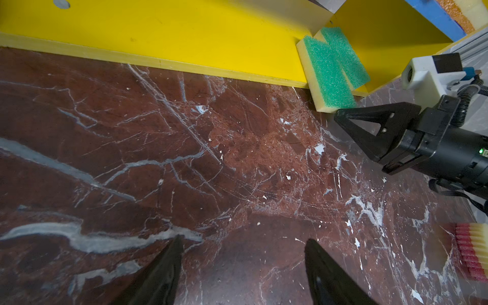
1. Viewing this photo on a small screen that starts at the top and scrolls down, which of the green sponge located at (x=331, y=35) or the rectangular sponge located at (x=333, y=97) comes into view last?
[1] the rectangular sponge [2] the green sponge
1
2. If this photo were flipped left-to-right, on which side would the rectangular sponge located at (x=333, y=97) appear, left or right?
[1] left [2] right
1
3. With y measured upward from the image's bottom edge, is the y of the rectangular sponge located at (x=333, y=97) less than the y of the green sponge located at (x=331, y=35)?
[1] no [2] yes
2
